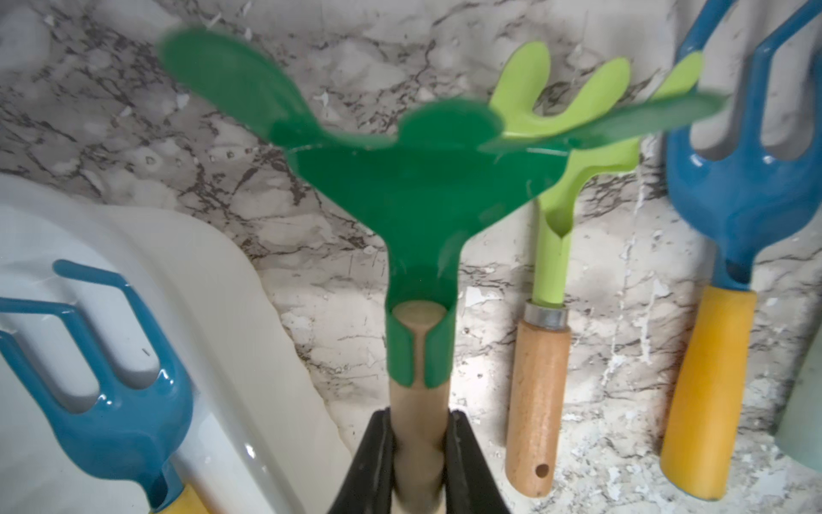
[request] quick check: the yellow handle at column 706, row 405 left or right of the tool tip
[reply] Right
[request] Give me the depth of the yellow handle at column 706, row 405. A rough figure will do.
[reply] 6 inches
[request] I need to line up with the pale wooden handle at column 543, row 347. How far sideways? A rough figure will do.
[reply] 2 inches right
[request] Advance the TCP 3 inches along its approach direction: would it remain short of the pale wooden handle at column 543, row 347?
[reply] No
